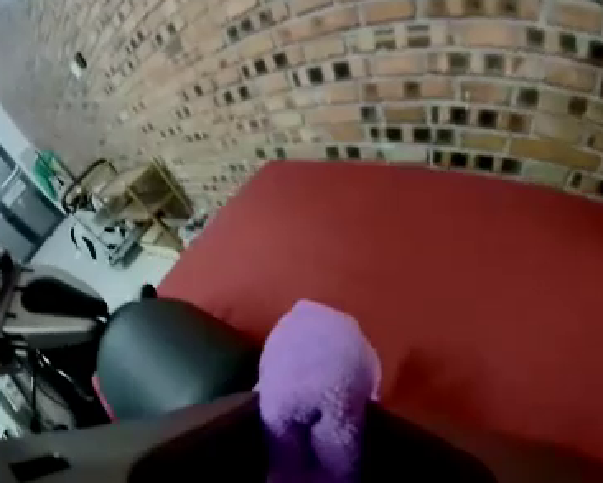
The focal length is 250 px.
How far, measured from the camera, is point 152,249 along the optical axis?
6.315ft

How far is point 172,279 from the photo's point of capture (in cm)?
42.9

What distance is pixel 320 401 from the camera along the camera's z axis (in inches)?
2.92

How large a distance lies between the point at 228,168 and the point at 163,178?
64.1 cm

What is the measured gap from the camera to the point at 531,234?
0.840ft

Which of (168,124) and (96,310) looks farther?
(168,124)

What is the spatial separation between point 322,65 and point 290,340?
27.75 inches

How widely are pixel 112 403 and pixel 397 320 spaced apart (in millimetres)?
278

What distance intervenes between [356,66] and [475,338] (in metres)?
0.633

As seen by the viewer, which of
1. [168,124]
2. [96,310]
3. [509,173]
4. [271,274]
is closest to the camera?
[96,310]

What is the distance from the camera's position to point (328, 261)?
1.107 feet

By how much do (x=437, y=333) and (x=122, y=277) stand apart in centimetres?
253.4

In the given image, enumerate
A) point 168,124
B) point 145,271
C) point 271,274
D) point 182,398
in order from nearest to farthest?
point 182,398 → point 271,274 → point 168,124 → point 145,271

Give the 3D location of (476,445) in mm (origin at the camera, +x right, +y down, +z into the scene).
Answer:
(44, 51, 41)

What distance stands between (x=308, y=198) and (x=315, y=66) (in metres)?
0.417

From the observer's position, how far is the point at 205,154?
1.160 m

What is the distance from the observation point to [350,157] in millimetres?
771

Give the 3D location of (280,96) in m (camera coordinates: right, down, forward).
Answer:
(-0.066, -0.449, 0.722)

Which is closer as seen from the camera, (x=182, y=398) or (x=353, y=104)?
(x=182, y=398)

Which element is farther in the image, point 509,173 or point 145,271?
point 145,271

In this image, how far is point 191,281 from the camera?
0.406 m

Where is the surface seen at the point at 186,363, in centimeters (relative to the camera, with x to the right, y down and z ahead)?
(-7.2, 7.4, 13.5)

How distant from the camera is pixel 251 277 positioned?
0.364 metres
